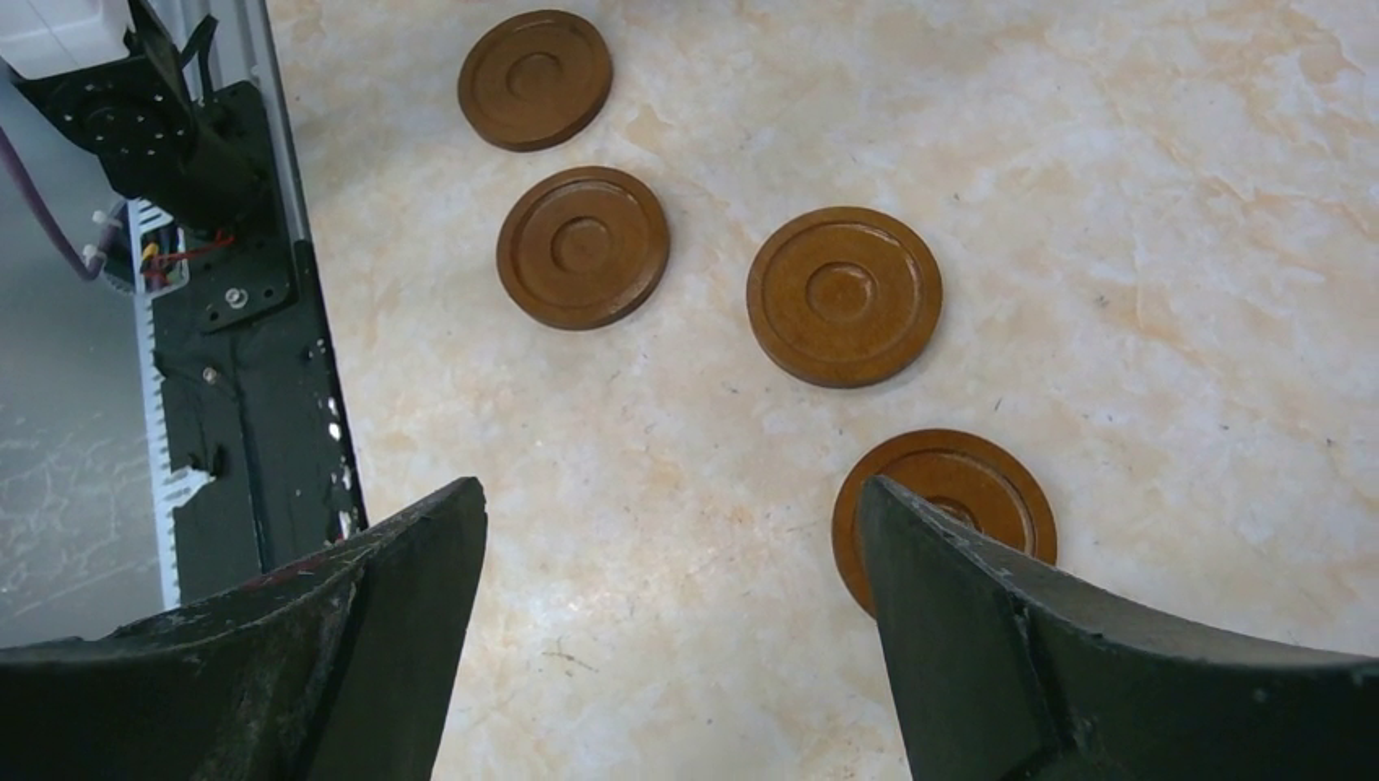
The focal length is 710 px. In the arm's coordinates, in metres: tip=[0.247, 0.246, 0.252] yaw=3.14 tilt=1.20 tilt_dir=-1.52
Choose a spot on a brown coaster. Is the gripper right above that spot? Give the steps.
Brown coaster: at (539, 65)
Spot straight below the gripper: (738, 578)
Offset right in the picture ≈ -0.131 m
Offset up in the picture ≈ 0.344 m
Picture right, in the arm's axes = (cos(yaw), sin(yaw)) = (cos(3.14), sin(3.14)) = (-1.000, 0.002)
Picture up, in the arm's axes = (-sin(yaw), cos(yaw)) = (-0.002, -1.000)
Move = offset right × picture right + offset up × picture up = -0.131 × (-1.000, 0.002) + 0.344 × (-0.002, -1.000) = (0.130, -0.344) m
Goal = tip + move = (0.247, 0.246) + (0.130, -0.344) = (0.377, -0.098) m
Length of the move = √(0.130² + (-0.344)²) = 0.368 m
Lined up (within 0.02 m)? 0.368 ≥ 0.02, so no
